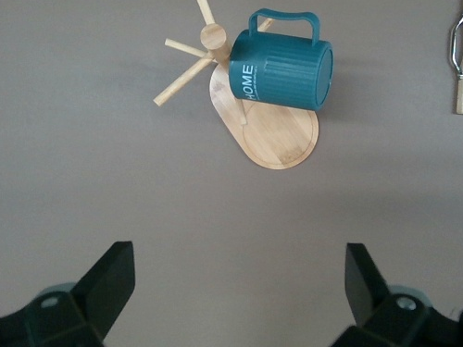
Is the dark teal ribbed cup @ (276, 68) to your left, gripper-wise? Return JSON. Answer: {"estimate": false}
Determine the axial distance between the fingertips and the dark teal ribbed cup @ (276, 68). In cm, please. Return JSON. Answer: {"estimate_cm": 21.6}
